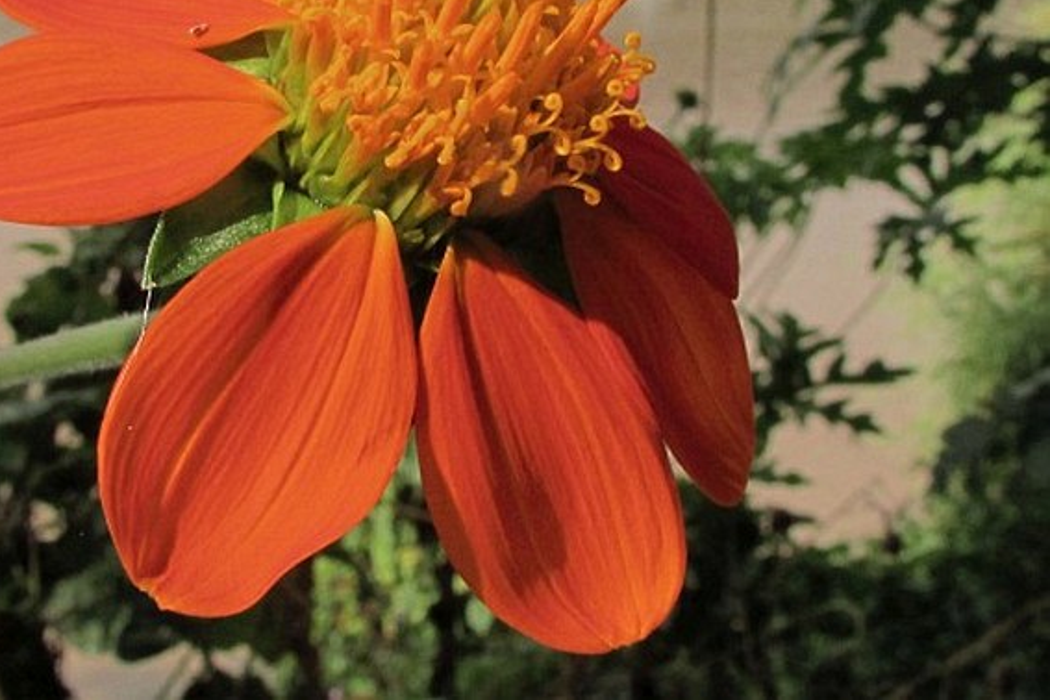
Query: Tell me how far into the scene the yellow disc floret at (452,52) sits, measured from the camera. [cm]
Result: 15.4 centimetres
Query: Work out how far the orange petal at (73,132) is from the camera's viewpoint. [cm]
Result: 14.2 centimetres
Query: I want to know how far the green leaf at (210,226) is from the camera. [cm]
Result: 14.6 centimetres
